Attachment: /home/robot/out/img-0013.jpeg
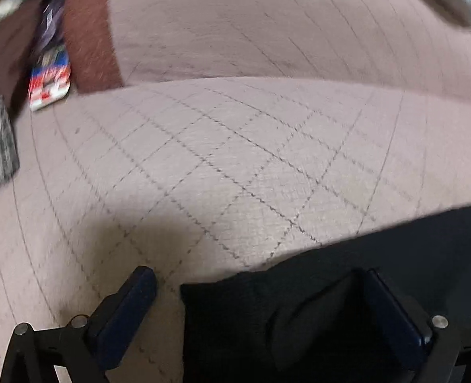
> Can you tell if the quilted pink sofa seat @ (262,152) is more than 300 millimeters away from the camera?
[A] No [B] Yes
[A] No
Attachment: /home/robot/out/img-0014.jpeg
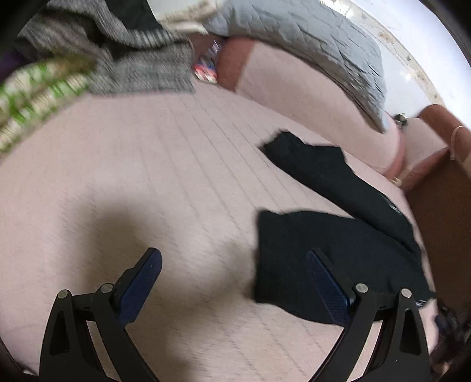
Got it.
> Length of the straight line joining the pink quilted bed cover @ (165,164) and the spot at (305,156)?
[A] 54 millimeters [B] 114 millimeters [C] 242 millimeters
[C] 242 millimeters
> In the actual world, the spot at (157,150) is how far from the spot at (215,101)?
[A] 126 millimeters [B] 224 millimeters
[B] 224 millimeters
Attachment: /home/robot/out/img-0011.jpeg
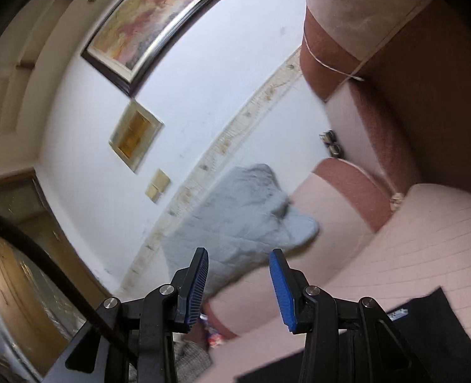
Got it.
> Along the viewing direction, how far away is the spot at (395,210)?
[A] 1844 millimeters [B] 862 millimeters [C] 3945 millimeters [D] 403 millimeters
[D] 403 millimeters
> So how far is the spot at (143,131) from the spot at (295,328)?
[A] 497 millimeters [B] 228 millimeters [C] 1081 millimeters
[C] 1081 millimeters
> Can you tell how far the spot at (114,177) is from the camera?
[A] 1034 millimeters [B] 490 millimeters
[A] 1034 millimeters
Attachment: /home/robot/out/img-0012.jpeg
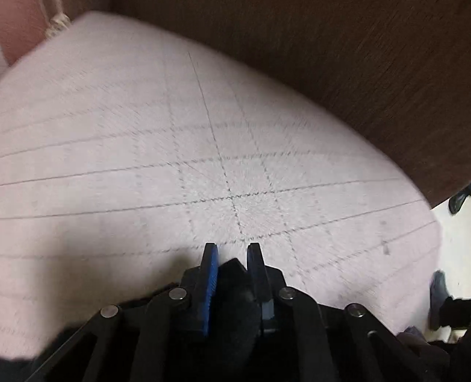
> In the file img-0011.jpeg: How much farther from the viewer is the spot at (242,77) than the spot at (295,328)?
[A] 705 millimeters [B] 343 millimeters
[A] 705 millimeters
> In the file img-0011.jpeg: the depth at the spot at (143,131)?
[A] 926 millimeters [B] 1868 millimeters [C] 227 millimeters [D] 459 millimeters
[A] 926 millimeters
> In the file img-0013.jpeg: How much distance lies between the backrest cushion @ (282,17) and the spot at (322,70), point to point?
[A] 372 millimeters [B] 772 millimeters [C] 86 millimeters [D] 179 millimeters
[C] 86 millimeters
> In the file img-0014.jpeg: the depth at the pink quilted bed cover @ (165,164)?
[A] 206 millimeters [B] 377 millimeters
[A] 206 millimeters
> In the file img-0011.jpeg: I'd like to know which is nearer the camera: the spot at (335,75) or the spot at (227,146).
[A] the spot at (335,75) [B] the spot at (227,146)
[A] the spot at (335,75)
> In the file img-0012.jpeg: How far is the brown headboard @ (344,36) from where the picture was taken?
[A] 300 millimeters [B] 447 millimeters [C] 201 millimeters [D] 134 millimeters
[C] 201 millimeters
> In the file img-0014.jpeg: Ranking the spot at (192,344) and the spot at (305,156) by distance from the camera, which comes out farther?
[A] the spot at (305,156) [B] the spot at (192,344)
[A] the spot at (305,156)
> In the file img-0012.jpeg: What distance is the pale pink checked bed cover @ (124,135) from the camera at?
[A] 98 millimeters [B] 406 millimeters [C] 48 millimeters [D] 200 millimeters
[D] 200 millimeters
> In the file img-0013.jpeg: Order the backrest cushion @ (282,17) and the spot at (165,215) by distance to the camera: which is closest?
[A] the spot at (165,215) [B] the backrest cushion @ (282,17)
[A] the spot at (165,215)
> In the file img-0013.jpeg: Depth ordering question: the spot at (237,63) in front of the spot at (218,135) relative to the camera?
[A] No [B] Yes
[A] No
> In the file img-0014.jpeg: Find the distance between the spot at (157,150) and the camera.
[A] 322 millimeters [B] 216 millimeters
[B] 216 millimeters
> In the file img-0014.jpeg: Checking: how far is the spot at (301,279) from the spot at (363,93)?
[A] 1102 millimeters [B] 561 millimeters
[B] 561 millimeters
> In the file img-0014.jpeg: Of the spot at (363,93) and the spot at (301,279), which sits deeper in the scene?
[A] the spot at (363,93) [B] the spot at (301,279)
[A] the spot at (363,93)
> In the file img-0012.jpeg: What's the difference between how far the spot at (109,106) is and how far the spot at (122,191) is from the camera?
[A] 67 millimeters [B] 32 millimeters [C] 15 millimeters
[B] 32 millimeters
